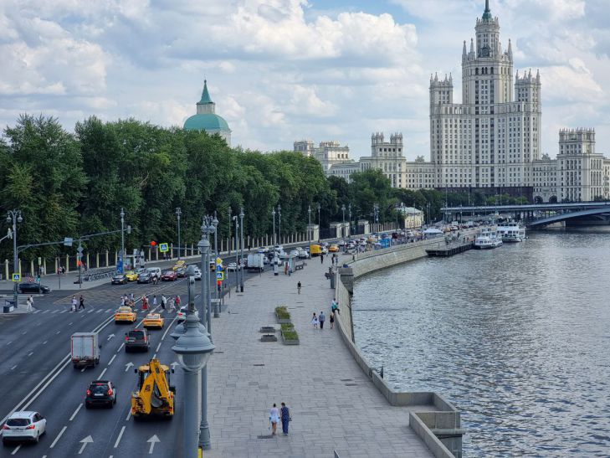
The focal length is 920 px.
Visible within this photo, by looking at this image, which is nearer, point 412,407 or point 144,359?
point 412,407

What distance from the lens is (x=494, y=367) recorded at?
182ft

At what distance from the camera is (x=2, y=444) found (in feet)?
111

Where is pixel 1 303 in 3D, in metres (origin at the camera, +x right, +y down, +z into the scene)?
(-24.03, 5.89, 72.82)

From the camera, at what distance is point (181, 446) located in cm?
3294

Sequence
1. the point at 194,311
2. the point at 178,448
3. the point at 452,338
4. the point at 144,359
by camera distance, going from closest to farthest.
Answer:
1. the point at 194,311
2. the point at 178,448
3. the point at 144,359
4. the point at 452,338

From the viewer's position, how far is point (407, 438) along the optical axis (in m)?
32.4

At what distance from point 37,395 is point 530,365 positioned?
29.9 meters

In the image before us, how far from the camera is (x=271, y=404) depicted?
3756cm

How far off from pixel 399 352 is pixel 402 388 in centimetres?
1108

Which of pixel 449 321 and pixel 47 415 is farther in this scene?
pixel 449 321

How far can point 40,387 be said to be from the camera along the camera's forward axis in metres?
42.4

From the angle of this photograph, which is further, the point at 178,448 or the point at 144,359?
the point at 144,359

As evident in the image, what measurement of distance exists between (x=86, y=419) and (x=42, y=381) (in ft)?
25.7

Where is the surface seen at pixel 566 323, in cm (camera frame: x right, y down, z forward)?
(2078, 753, 7324)

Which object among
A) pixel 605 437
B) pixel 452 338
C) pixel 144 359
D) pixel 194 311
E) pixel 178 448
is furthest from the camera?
pixel 452 338

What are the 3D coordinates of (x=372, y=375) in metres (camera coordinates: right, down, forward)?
(3.08, 6.65, 41.81)

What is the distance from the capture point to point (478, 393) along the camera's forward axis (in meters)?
48.5

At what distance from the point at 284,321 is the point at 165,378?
75.8ft

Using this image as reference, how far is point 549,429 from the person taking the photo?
139 ft

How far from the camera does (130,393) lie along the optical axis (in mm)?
41003

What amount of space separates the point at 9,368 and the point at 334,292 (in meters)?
36.0

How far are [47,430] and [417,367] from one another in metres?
25.9
